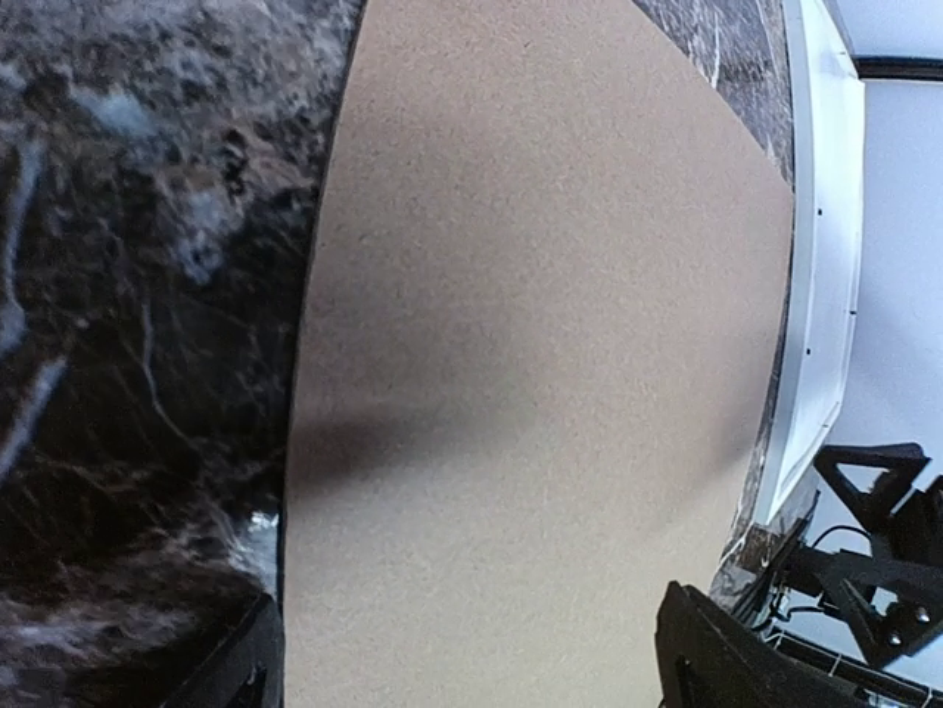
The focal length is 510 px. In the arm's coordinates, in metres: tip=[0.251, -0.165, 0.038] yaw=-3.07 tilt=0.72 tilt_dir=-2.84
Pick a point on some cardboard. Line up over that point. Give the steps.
Cardboard: at (551, 261)
Going straight down, the gripper lands at: (393, 561)
Gap right in the picture ≈ 0.053 m
Gap up in the picture ≈ 0.066 m
Picture right, in the arm's axes = (cos(yaw), sin(yaw)) = (cos(-3.07), sin(-3.07)) = (-0.997, -0.072)
Picture up, in the arm's axes = (-sin(yaw), cos(yaw)) = (0.072, -0.997)
Move = gap right × picture right + gap up × picture up = 0.053 × (-0.997, -0.072) + 0.066 × (0.072, -0.997) = (-0.048, -0.070) m
New position = tip + move = (0.251, -0.165) + (-0.048, -0.070) = (0.203, -0.235) m
Length of the move = √((-0.048)² + (-0.070)²) = 0.085 m
Lined up already (within 0.02 m)? 0.085 ≥ 0.02, so no
